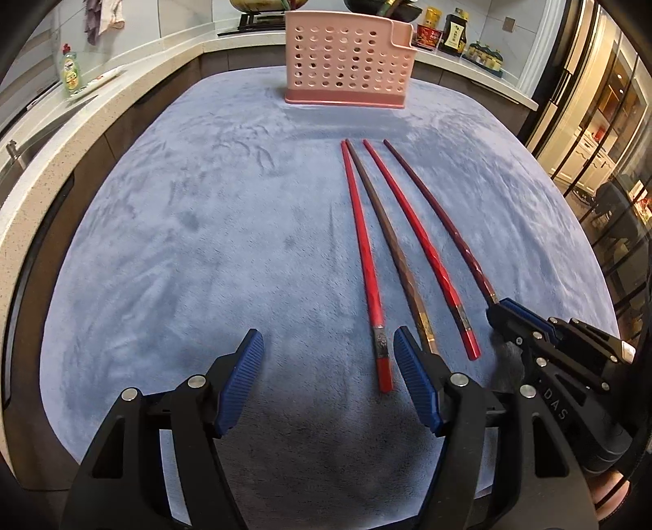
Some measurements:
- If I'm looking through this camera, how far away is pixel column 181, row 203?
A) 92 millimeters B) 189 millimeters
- B
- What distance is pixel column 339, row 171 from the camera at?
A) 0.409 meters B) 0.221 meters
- B
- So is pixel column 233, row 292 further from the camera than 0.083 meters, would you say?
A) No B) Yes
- B
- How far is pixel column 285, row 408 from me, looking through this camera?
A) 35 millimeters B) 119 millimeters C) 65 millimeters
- B
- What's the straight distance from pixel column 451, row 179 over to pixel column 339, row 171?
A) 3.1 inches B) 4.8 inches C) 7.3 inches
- B
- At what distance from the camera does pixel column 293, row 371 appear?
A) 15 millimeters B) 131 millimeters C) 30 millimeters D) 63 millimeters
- B
